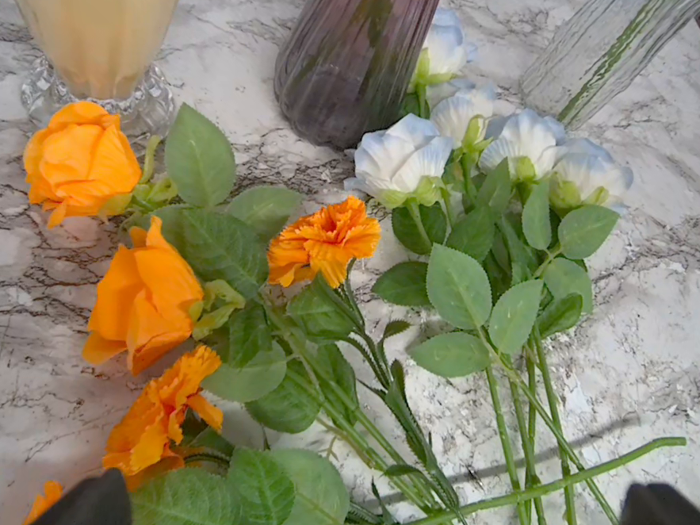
Does a 0.8 inches opening suffice to grasp the orange marigold seen at 336,235 across its width?

no

checking depth order, the orange marigold seen at 336,235 or the purple vase nearer the camera? Reply in plain English.

From the camera's viewpoint, the closer of the orange marigold seen at 336,235 and the purple vase is the orange marigold.

How far away does the orange rose seen at 77,159 sit from the point where this was shot? A rough figure will do. Reply in plain English.

The depth of the orange rose seen at 77,159 is 12 inches.

